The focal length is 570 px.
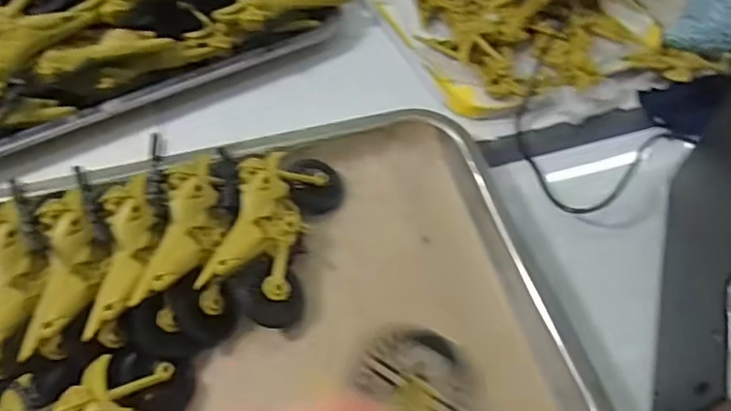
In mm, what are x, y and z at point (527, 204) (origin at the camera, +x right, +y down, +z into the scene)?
(108, -1, 382)

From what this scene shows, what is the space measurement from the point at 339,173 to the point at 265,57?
0.132 meters

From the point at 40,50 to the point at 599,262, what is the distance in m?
0.395

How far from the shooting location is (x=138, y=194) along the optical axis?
1.074 ft

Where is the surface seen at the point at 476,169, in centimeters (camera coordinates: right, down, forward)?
(7.3, -2.4, 37.8)

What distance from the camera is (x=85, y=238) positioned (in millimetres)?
318

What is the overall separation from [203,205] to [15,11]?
0.205 metres

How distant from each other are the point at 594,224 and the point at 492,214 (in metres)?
0.069

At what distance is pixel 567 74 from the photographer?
43.1cm

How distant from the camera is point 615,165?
1.273 feet

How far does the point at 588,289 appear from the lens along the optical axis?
1.146ft

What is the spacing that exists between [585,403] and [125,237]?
0.259 metres

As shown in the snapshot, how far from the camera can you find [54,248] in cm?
31.2

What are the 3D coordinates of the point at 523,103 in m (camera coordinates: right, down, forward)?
(0.116, -0.075, 0.423)

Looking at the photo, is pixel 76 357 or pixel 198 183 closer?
pixel 76 357

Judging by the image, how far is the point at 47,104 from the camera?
0.402m

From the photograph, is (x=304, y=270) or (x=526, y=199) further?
(x=526, y=199)

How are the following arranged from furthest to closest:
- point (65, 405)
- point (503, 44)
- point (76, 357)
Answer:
point (503, 44), point (76, 357), point (65, 405)

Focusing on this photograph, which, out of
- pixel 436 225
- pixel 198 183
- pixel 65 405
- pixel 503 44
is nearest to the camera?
pixel 65 405

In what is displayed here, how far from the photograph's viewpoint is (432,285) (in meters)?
0.349

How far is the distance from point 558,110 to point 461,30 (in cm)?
9.7

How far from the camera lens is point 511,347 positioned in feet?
1.064

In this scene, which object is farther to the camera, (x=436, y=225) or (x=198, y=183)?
(x=436, y=225)
